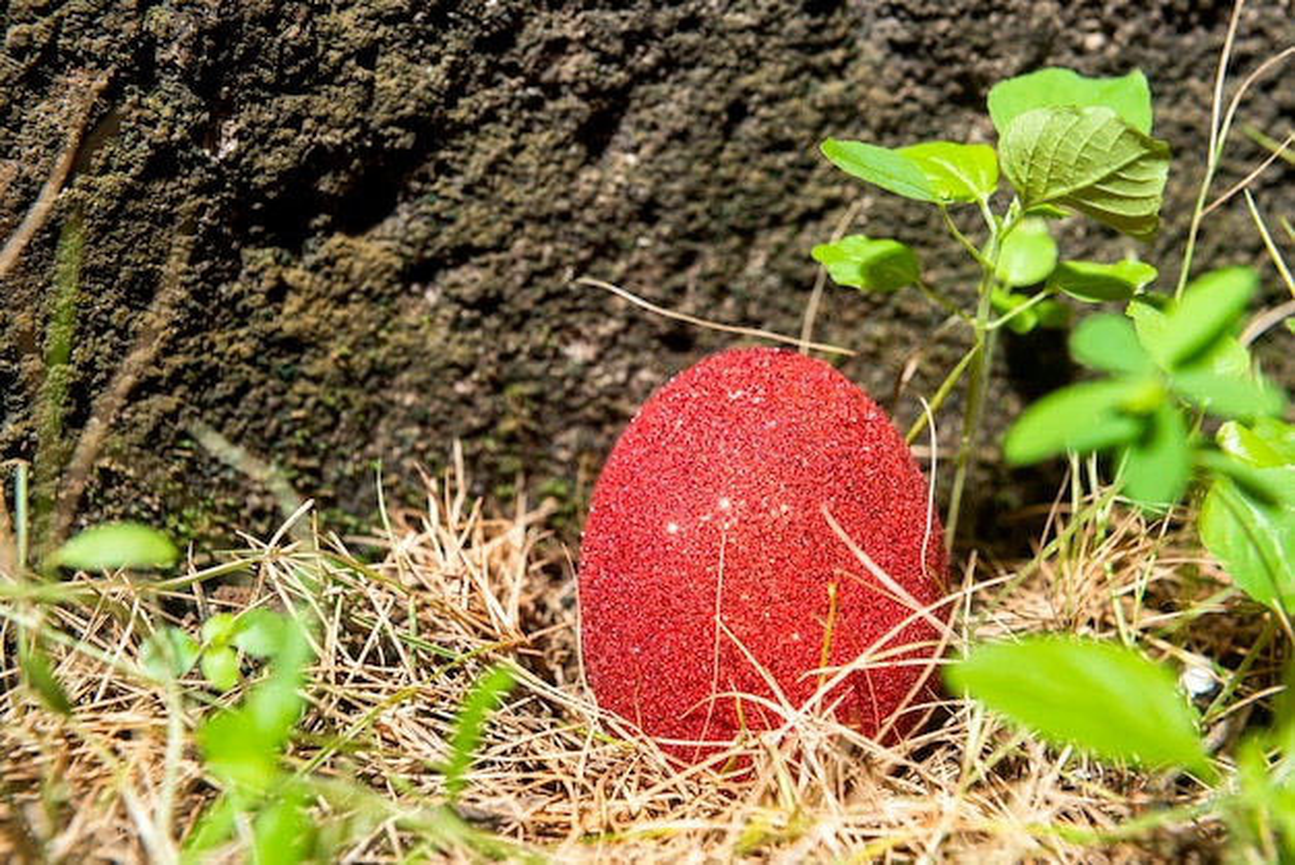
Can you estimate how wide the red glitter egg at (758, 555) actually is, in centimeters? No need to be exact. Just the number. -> 5
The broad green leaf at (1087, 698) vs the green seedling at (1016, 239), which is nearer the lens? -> broad green leaf
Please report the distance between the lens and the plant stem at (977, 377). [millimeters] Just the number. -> 272
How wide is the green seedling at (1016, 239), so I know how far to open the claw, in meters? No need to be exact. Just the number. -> 0.05
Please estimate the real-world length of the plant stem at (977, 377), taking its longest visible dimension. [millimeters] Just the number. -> 52
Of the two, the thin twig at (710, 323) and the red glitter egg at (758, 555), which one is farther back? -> thin twig
